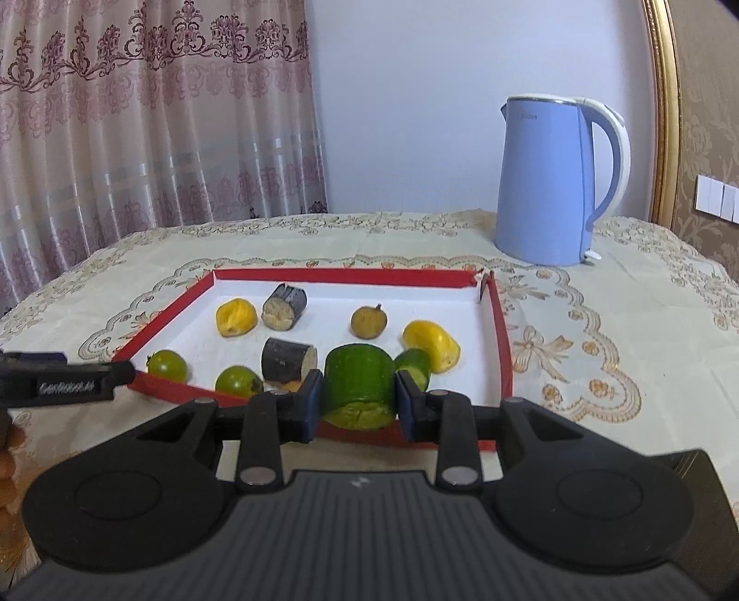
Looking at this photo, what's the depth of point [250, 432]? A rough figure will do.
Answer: 7 centimeters
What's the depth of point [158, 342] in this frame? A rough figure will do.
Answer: 31 centimeters
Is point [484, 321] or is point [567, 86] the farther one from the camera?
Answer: Point [567, 86]
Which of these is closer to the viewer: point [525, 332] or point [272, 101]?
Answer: Point [525, 332]
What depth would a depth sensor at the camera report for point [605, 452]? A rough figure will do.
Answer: 5 centimeters
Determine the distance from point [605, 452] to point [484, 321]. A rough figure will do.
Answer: 26 centimeters
